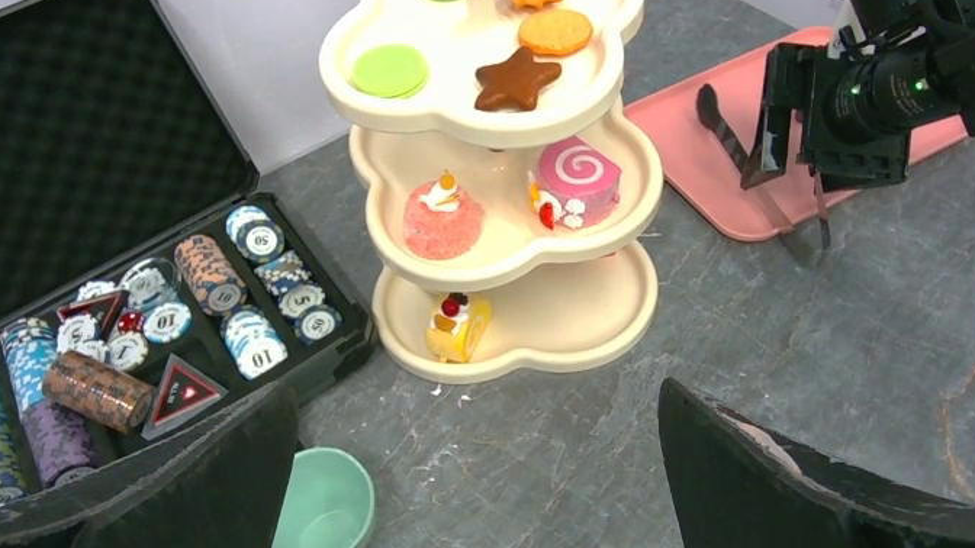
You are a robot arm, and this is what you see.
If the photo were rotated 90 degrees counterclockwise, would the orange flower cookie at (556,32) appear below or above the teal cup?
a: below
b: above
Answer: b
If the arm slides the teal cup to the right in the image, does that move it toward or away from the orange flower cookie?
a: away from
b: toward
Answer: b
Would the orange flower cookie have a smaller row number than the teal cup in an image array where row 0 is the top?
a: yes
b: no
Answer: a
